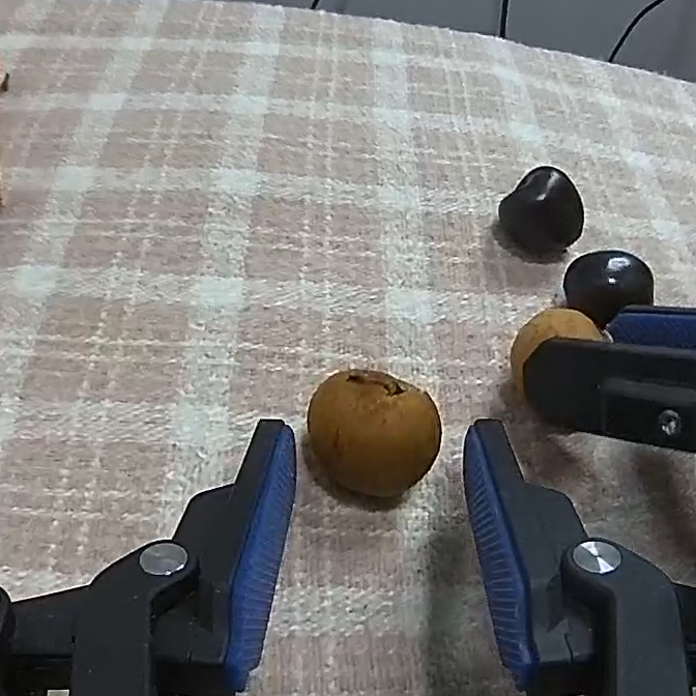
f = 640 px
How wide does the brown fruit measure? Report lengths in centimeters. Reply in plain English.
2.7 cm, roughly.
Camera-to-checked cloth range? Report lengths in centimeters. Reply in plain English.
Looks like 16.6 cm.
